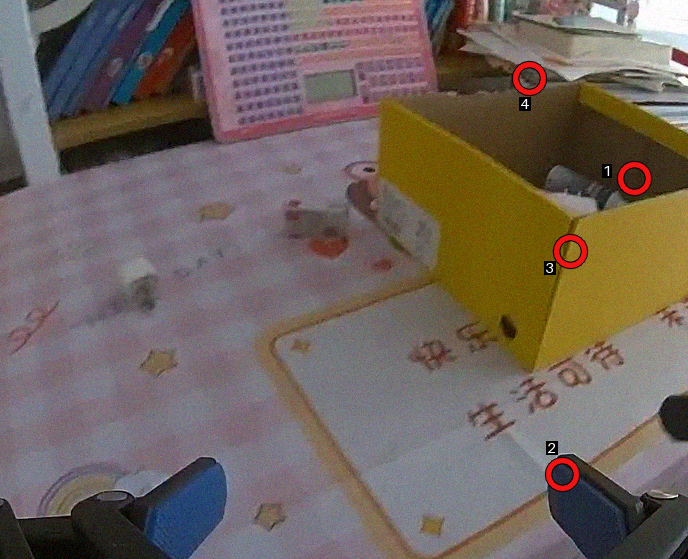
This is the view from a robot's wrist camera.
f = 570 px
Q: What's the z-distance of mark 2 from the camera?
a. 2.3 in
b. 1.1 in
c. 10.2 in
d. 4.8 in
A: d
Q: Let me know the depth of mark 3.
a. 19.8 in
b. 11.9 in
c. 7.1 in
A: b
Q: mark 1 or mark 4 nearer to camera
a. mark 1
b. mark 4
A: a
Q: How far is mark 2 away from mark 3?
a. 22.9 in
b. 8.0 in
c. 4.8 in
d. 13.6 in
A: b
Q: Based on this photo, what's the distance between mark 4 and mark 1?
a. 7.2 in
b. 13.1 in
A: b
